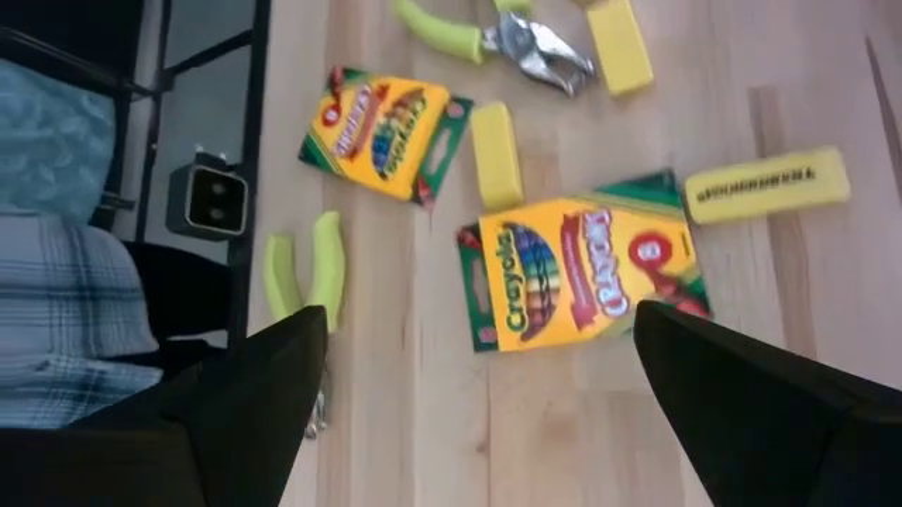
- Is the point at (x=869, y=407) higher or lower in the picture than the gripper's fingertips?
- Lower
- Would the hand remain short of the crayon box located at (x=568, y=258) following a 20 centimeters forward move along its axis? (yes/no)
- No
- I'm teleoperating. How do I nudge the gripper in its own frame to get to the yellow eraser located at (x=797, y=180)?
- 12.9 centimeters to the right, 1.8 centimeters up, 8.6 centimeters forward
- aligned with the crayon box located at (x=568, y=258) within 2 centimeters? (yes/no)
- No
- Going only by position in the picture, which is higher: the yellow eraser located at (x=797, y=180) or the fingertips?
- The yellow eraser located at (x=797, y=180)
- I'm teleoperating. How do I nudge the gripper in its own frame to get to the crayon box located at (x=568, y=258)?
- 4.6 centimeters to the right, 2.5 centimeters down, 10.8 centimeters forward
